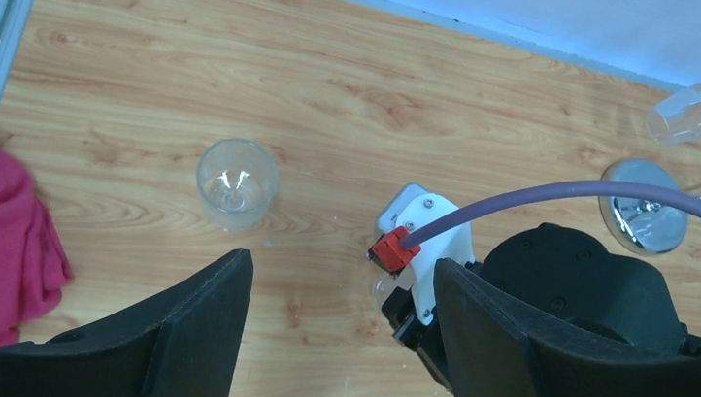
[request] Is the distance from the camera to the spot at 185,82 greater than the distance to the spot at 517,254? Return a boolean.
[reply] true
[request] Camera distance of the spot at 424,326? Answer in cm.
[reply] 27.1 centimetres
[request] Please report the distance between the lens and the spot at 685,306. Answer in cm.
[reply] 60.5 centimetres
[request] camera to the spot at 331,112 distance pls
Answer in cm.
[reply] 52.5 centimetres
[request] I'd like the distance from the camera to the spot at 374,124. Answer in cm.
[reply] 53.8 centimetres
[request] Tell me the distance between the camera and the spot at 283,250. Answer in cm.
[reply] 46.1 centimetres
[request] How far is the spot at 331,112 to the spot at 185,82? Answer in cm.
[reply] 17.3 centimetres
